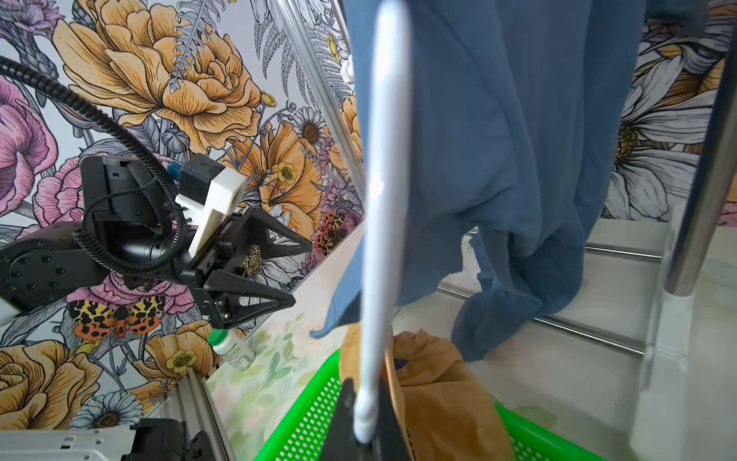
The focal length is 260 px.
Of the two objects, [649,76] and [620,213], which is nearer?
[649,76]

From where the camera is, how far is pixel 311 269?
850 mm

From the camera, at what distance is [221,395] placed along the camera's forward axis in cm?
55.0

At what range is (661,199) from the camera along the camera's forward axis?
1.441ft

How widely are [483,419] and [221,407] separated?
1.705 ft

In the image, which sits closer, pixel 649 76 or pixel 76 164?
pixel 649 76

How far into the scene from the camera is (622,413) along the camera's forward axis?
0.29m

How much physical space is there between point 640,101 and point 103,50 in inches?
35.52

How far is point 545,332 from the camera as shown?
387mm

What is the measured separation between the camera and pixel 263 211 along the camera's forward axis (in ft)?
1.04

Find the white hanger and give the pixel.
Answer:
(382, 199)

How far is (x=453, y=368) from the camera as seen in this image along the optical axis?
0.28 m

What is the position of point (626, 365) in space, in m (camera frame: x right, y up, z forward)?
(0.328, -0.143, 0.318)

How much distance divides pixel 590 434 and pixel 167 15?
931 millimetres

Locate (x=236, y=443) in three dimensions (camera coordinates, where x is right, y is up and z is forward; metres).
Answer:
(-0.223, -0.334, 0.457)

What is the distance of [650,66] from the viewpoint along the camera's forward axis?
1.178 feet

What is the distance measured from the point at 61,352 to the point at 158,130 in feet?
1.48

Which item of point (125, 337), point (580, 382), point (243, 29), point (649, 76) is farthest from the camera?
point (243, 29)
